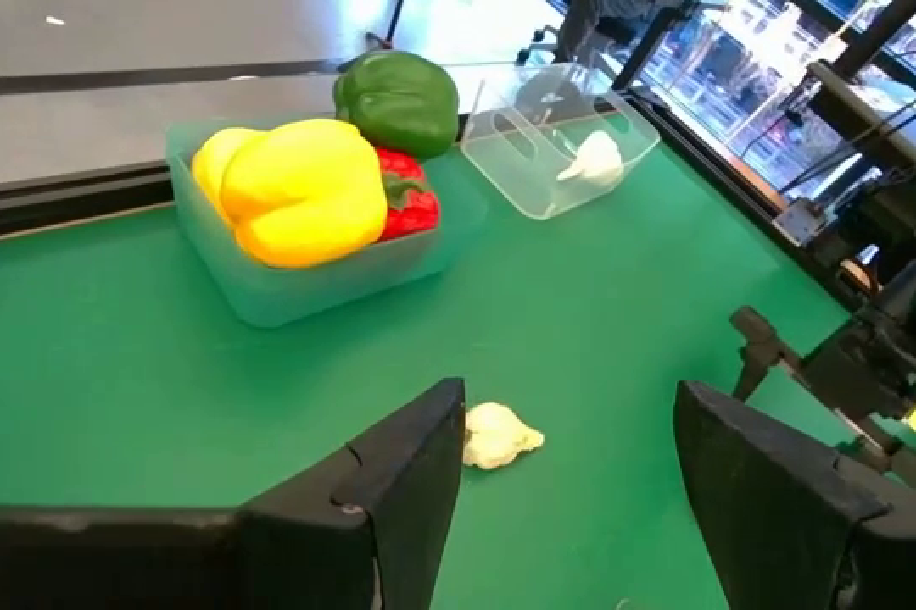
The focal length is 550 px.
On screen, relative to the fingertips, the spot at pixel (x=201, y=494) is lower.
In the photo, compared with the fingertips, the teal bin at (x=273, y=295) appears higher.
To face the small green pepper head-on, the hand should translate 85 millimetres to the left and 68 millimetres up.
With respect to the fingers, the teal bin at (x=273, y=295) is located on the left.
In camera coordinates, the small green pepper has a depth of 368 millimetres.
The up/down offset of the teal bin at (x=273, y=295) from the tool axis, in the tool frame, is 46 millimetres down.
